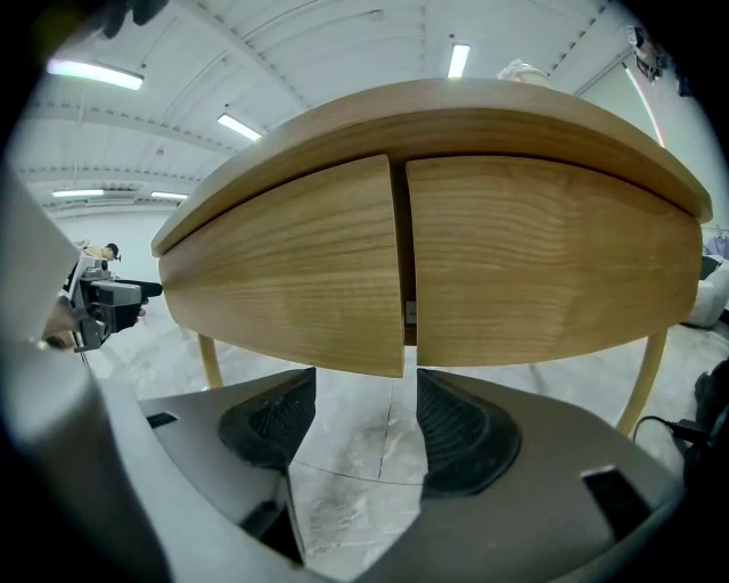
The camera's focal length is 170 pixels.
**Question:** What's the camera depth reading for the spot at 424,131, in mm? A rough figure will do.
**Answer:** 56 millimeters

